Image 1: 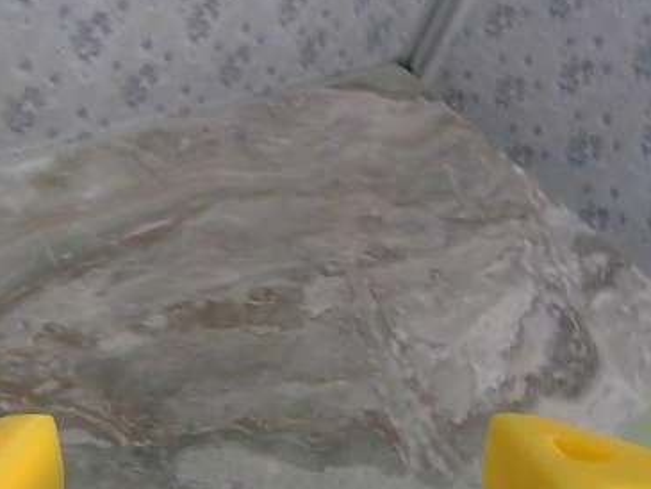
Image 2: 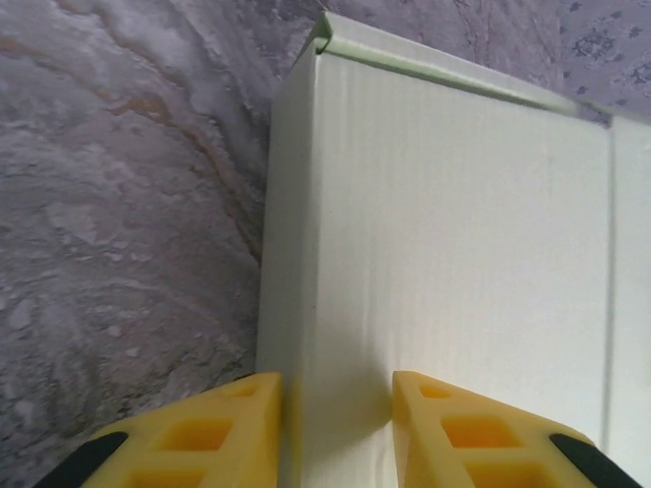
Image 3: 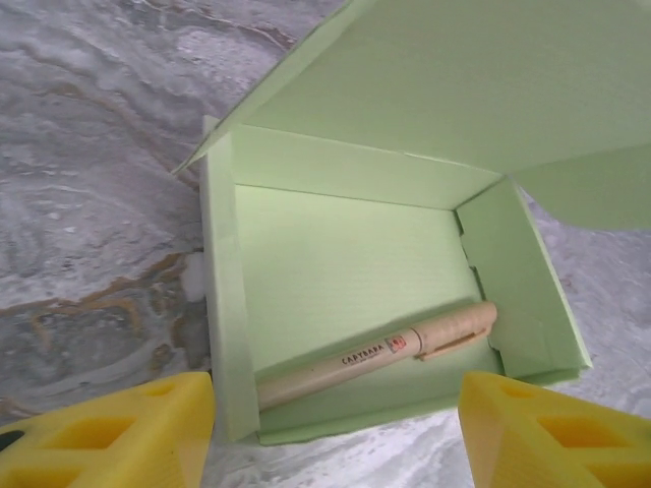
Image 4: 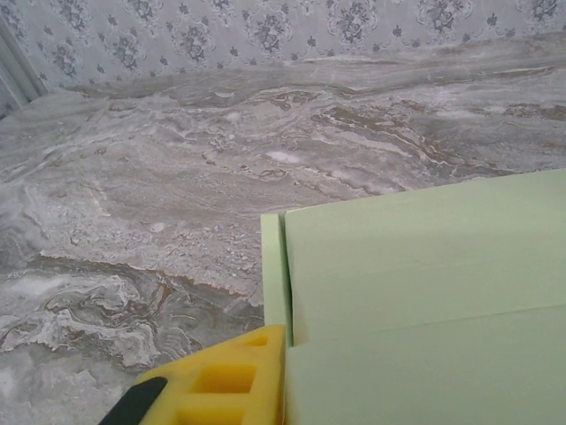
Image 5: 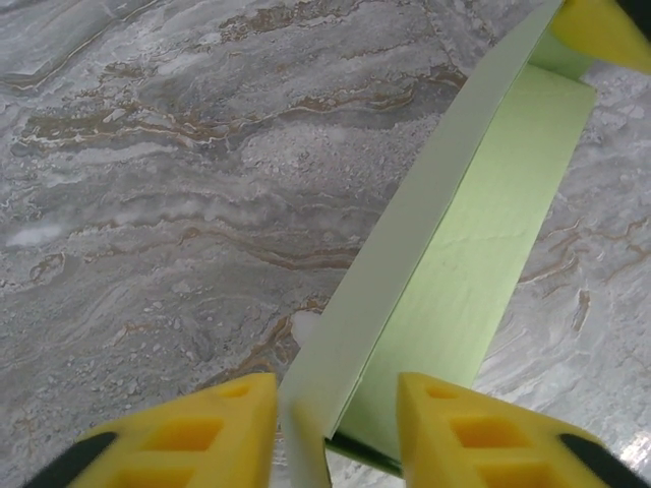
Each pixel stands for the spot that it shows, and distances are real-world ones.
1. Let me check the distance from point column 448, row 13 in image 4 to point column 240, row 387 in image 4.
51.8 cm
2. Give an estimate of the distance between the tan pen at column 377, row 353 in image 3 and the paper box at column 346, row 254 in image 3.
4.7 cm
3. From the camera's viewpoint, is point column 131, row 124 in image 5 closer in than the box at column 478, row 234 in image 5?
no
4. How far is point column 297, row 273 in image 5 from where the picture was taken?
23.0 cm
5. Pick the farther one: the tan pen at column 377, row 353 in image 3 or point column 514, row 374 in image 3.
point column 514, row 374 in image 3
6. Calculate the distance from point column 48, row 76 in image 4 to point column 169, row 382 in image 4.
70.3 cm
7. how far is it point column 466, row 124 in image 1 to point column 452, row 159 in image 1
8.5 cm
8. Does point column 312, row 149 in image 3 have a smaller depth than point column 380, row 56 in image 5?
yes
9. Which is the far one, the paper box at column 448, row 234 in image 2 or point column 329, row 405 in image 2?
the paper box at column 448, row 234 in image 2
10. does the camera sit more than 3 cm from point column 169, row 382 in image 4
yes
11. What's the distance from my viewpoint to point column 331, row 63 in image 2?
9.5 cm
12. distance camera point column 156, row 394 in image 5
20.6 cm
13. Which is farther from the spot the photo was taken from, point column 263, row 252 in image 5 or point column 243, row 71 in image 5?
point column 243, row 71 in image 5
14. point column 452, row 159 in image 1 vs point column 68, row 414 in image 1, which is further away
point column 452, row 159 in image 1
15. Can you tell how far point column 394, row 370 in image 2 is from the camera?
9.5 cm
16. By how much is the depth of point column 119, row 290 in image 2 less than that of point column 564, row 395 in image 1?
52.2 cm
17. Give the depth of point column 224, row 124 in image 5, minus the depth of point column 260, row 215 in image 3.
10.4 cm
